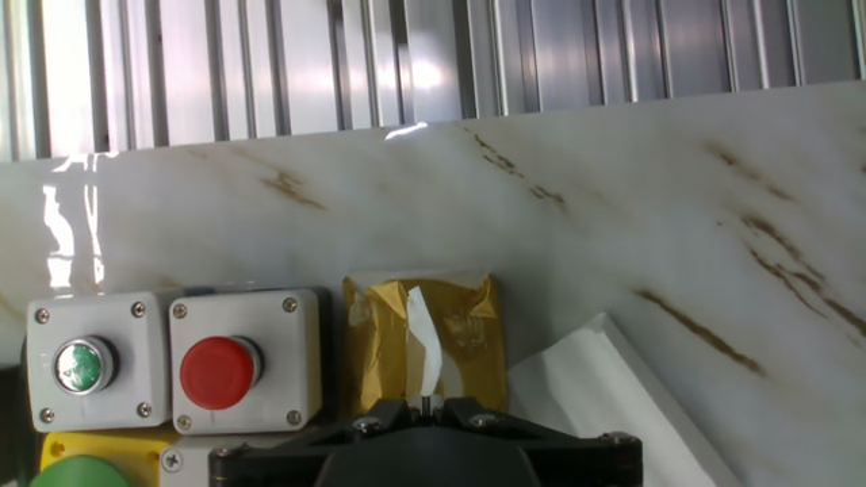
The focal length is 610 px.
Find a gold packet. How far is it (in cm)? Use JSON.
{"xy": [389, 352], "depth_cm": 33.9}
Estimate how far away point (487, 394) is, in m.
0.330
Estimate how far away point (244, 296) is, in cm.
31.9
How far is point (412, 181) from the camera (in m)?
0.383
